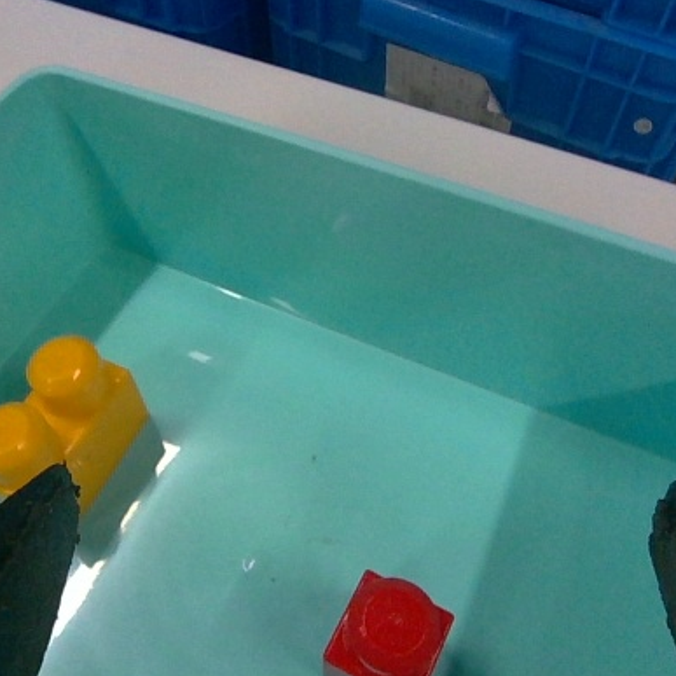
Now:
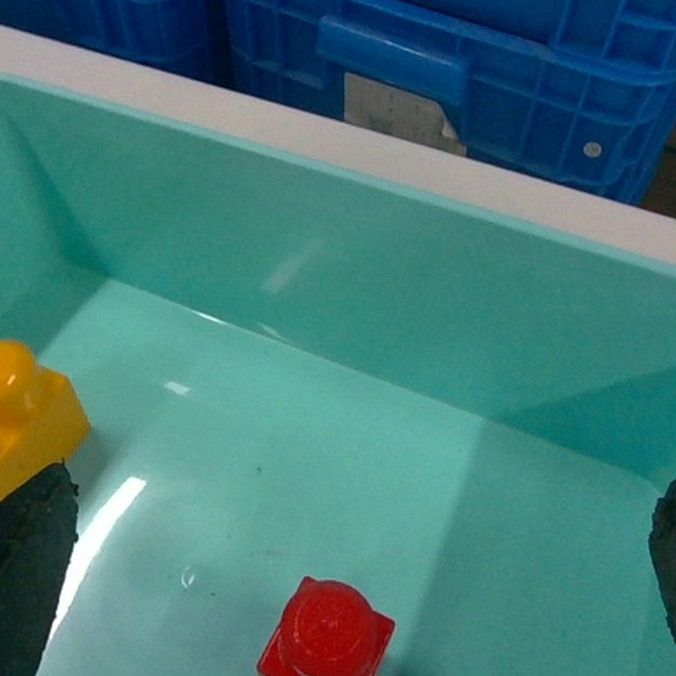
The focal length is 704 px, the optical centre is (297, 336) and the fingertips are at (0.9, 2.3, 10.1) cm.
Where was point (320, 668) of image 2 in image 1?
[386, 661]
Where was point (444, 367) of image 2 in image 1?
[495, 359]
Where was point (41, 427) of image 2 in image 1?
[105, 419]
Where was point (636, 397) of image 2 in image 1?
out of view
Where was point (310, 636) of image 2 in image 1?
[376, 632]
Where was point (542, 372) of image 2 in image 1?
[595, 368]
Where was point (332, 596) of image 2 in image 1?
[397, 594]
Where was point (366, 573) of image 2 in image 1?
[421, 562]
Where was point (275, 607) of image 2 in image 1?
[332, 594]
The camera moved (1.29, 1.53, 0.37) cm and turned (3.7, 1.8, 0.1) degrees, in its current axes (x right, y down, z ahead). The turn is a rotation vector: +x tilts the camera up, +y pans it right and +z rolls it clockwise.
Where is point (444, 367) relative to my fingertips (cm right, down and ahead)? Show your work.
In image 1: (495, 359)
Lens distortion: small
Without the rotation = (495, 359) rotated by (-3.7, -1.8, -0.1) degrees = (472, 404)
Shift in y = 404 − 367 = 37 px
Pixels from centre = 404 − 336 = 68 px
Depth = (focal length × move down − pixels from centre × move ahead) ÷ shift = (704 × 1.53 − 68 × 0.37) ÷ 37 = (1077.12 − 25.16) ÷ 37 = 1051.96 ÷ 37 = 28.4 cm
Right of the camera = (x − centre x) × depth ÷ focal length = (444 − 297) × 28.4 ÷ 704 = 5.9 cm
Down from the camera = (y − centre y) × depth ÷ focal length = (367 − 336) × 28.4 ÷ 704 = 1.3 cm
From the fingertips = (right, down, depth) − fingertips = (5.9, 1.3, 28.4) − (0.9, 2.3, 10.1) = (5.0, -1.0, 18.3) cm
If I closed now, would that point be between the fingertips? no
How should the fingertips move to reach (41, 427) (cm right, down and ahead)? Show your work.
In image 1: (105, 419)
Lens distortion: small
Without the rotation = (105, 419) rotated by (-3.7, -1.8, -0.1) degrees = (79, 467)
Shift in y = 467 − 427 = 40 px
Pixels from centre = 467 − 336 = 131 px
Depth = (focal length × move down − pixels from centre × move ahead) ÷ shift = (704 × 1.53 − 131 × 0.37) ÷ 40 = (1077.12 − 48.47) ÷ 40 = 1028.65 ÷ 40 = 25.7 cm
Right of the camera = (x − centre x) × depth ÷ focal length = (41 − 297) × 25.7 ÷ 704 = -9.3 cm
Down from the camera = (y − centre y) × depth ÷ focal length = (427 − 336) × 25.7 ÷ 704 = 3.3 cm
From the fingertips = (right, down, depth) − fingertips = (-9.3, 3.3, 25.7) − (0.9, 2.3, 10.1) = (-10.2, 1.0, 15.6) cm
If I closed now, would that point be between the fingertips? no
